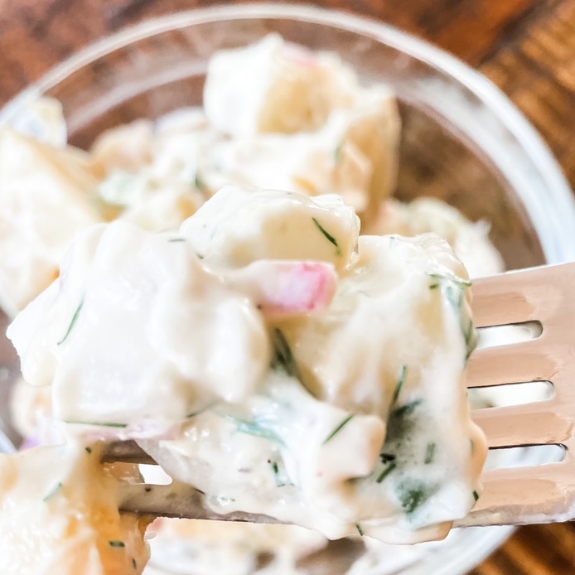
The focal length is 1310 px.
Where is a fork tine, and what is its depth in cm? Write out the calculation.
Pixel: (176, 502)
Edges: (121, 494), (276, 521)
Apparent size = sqrt((276 - 121)^2 + (521 - 494)^2) = 157 px
True size: about 1.6 cm
Depth = focal length * true size / apparent size = 1310 * 1.6 / 157 = 13.4 cm
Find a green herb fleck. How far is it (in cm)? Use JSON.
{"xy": [95, 424], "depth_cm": 12.3}
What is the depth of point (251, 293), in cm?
12.4
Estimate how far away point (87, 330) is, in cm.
12.1
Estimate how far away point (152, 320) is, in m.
0.121
